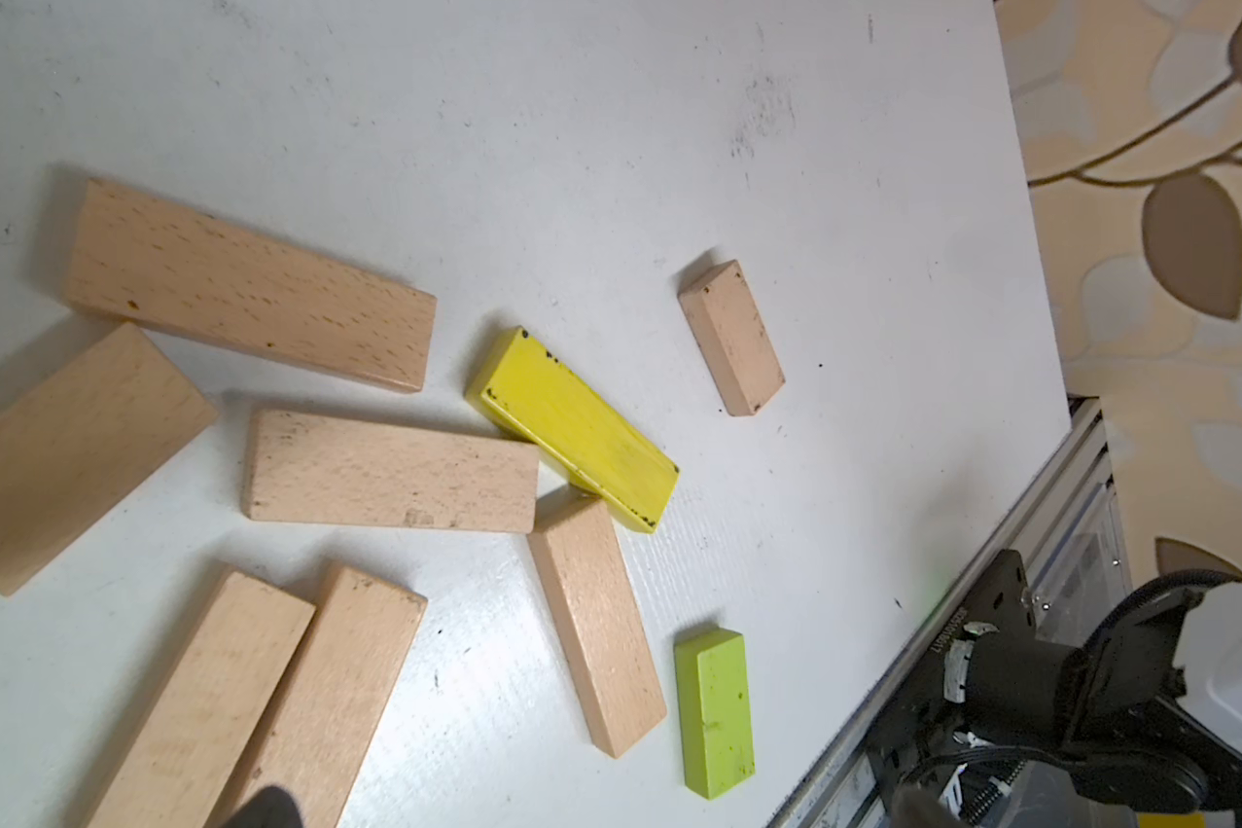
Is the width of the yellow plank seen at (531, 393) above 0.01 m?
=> yes
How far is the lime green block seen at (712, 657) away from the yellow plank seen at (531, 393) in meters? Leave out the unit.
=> 0.132
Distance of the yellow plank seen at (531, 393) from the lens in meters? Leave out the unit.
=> 0.223
